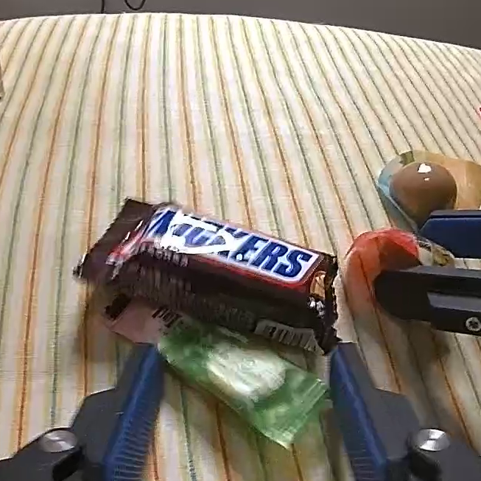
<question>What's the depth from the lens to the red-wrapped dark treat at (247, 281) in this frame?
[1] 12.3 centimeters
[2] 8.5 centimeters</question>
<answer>1</answer>
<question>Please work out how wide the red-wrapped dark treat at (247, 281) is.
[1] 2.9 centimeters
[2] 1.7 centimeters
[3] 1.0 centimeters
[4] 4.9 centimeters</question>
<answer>1</answer>
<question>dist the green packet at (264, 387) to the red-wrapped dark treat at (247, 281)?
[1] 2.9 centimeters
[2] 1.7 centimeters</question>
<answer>1</answer>
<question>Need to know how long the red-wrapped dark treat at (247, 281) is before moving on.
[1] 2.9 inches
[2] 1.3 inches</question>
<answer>1</answer>
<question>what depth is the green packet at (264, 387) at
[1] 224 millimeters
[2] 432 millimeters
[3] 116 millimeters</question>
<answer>3</answer>
